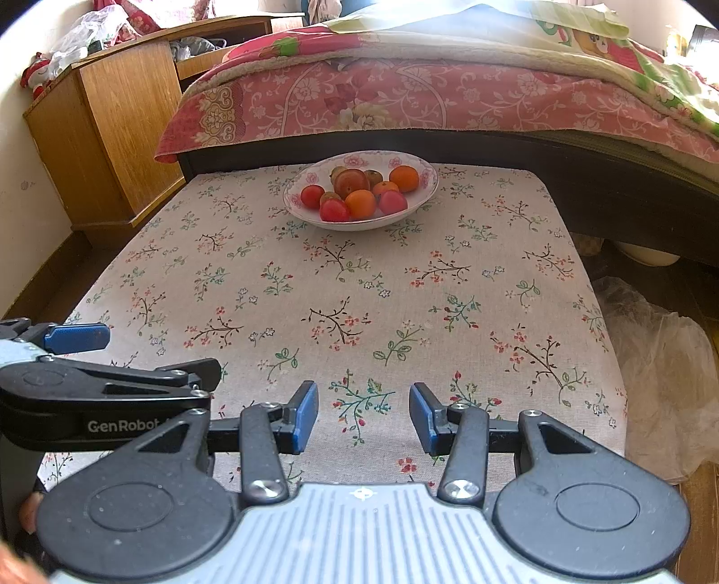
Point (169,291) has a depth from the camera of 33.0 centimetres.
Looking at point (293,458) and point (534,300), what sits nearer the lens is point (293,458).
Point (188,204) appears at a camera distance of 46.2 centimetres.
